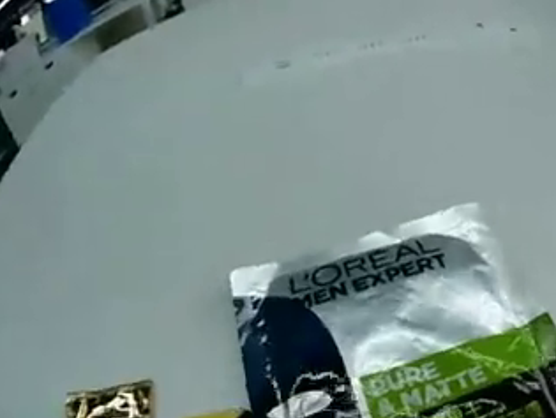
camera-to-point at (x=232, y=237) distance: 0.192 meters
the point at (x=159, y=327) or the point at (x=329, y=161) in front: the point at (x=159, y=327)
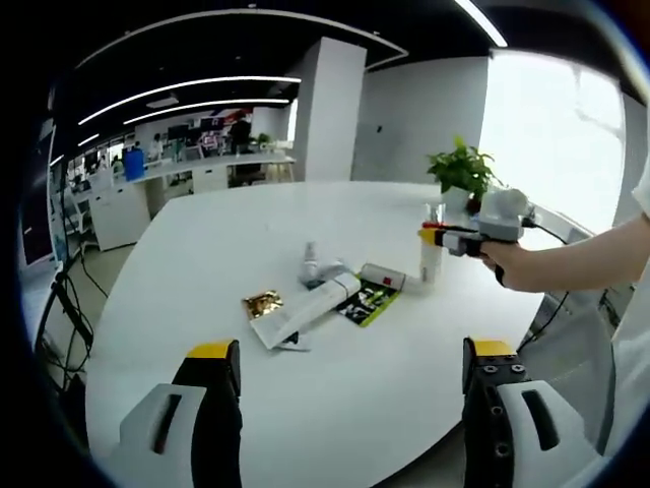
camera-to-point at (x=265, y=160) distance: 2.195 meters
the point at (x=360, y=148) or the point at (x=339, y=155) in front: the point at (x=339, y=155)
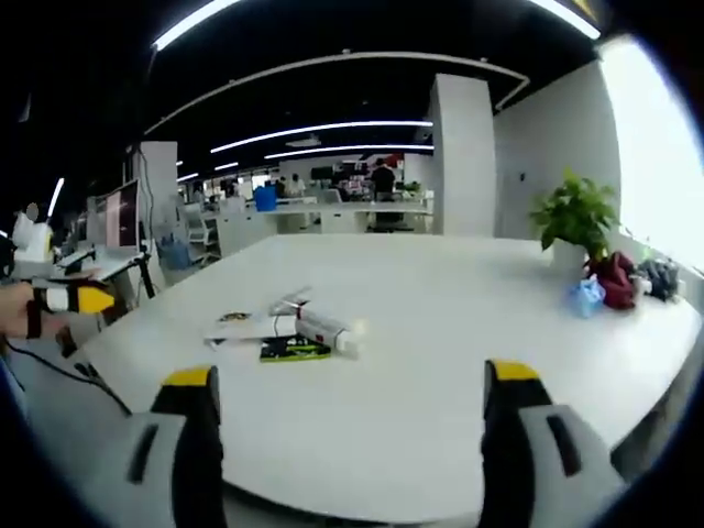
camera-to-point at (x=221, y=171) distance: 5.150 meters
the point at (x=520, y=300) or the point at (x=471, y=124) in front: the point at (x=520, y=300)
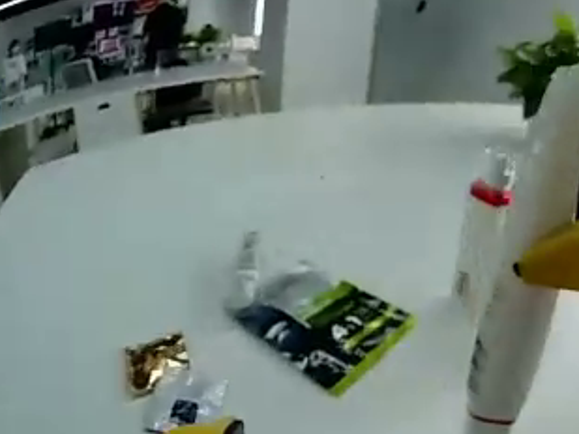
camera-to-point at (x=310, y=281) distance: 0.424 meters
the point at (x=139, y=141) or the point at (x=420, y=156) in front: the point at (x=420, y=156)
